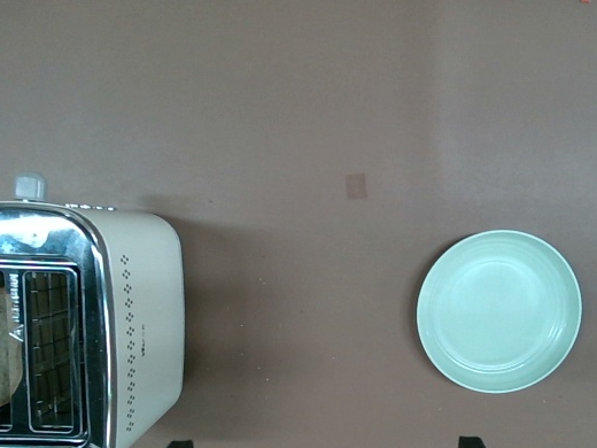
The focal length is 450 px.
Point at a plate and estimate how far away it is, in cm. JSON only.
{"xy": [499, 295], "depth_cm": 54.6}
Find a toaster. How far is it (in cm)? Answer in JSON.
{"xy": [86, 307], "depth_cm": 36.6}
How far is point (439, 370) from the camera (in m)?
0.563
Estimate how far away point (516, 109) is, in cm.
52.9
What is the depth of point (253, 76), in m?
0.523
